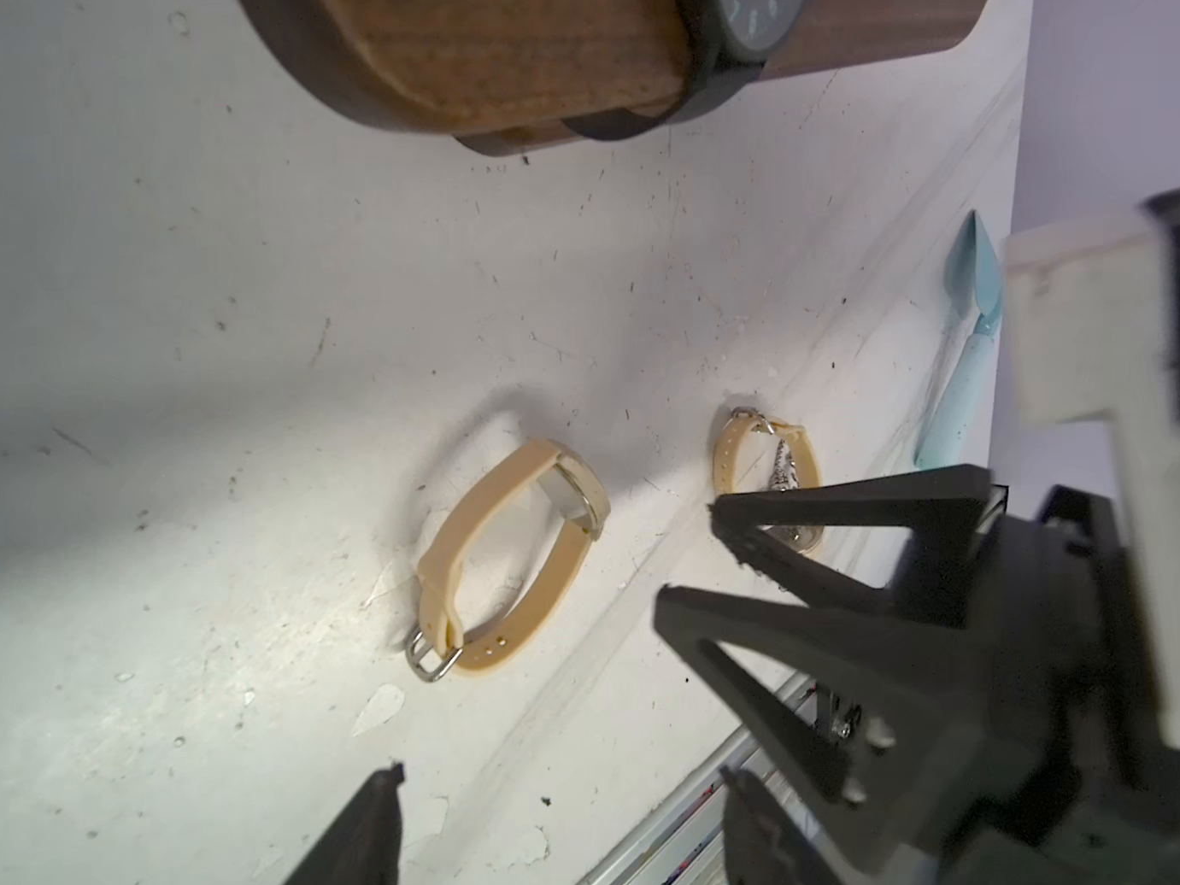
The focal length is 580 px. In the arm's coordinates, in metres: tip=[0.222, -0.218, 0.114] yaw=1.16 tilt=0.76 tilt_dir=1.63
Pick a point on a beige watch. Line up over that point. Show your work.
Beige watch: at (546, 465)
Where the gripper would land: (354, 620)
Error right in the image ≈ 0.049 m
Error up in the image ≈ 0.042 m
Image right, in the arm's axes = (cos(yaw), sin(yaw)) = (cos(1.16), sin(1.16)) = (0.399, 0.917)
Image up, in the arm's axes = (-sin(yaw), cos(yaw)) = (-0.917, 0.399)
Move = error right * image right + error up * image up = 0.049 * (0.399, 0.917) + 0.042 * (-0.917, 0.399) = (-0.019, 0.062) m
Target = tip + move = (0.222, -0.218) + (-0.019, 0.062) = (0.203, -0.156) m
Length of the move = sqrt((-0.019)^2 + 0.062^2) = 0.065 m
Already lined up (within 0.02 m)? 0.065 >= 0.02, so no
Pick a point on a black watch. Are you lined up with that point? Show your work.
Black watch: at (740, 8)
Where the gripper would land: (354, 620)
Error right in the image ≈ 0.044 m
Error up in the image ≈ 0.128 m
Image right, in the arm's axes = (cos(yaw), sin(yaw)) = (cos(1.16), sin(1.16)) = (0.399, 0.917)
Image up, in the arm's axes = (-sin(yaw), cos(yaw)) = (-0.917, 0.399)
Move = error right * image right + error up * image up = 0.044 * (0.399, 0.917) + 0.128 * (-0.917, 0.399) = (-0.100, 0.091) m
Target = tip + move = (0.222, -0.218) + (-0.100, 0.091) = (0.122, -0.127) m
Length of the move = sqrt((-0.100)^2 + 0.091^2) = 0.135 m
Lined up (within 0.02 m)? 0.135 >= 0.02, so no
